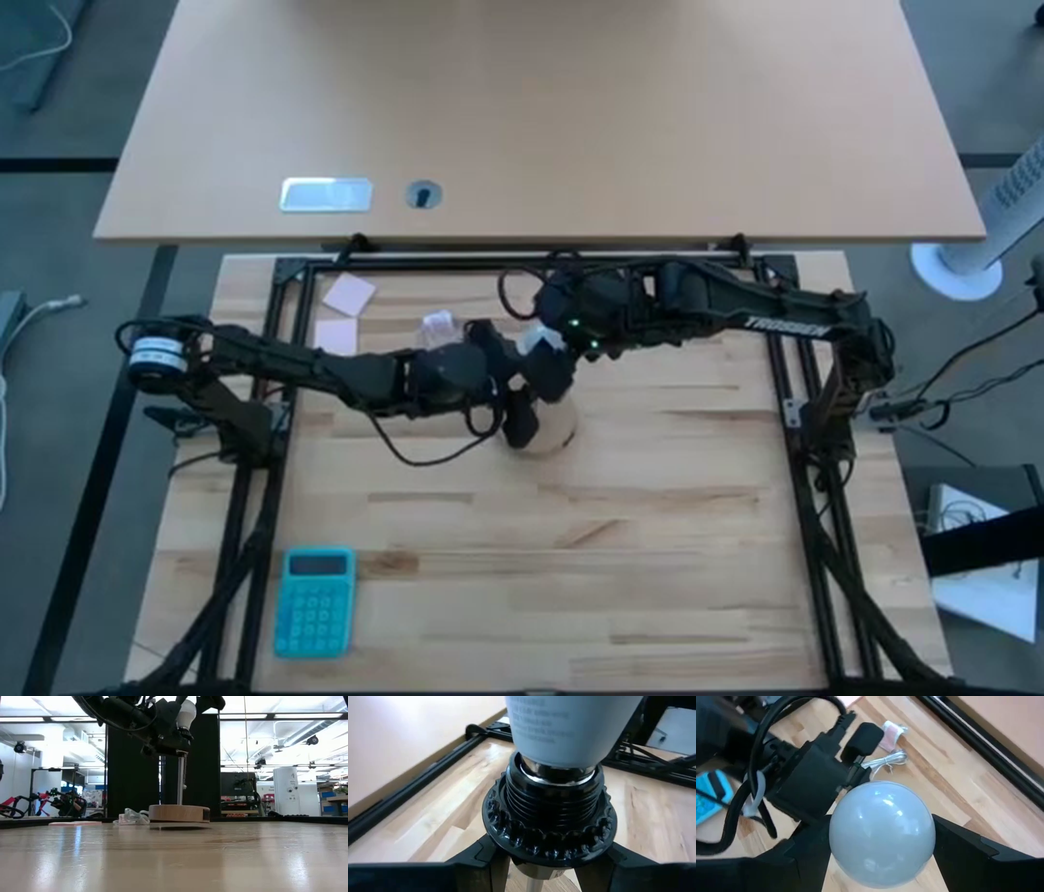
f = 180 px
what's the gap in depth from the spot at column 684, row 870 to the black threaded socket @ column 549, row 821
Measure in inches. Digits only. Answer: 1.1
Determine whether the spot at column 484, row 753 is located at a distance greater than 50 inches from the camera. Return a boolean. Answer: False
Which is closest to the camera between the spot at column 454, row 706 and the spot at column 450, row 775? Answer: spot at column 450, row 775
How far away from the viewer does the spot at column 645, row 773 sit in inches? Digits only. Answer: 18.1
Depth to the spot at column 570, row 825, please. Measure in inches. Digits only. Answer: 2.5
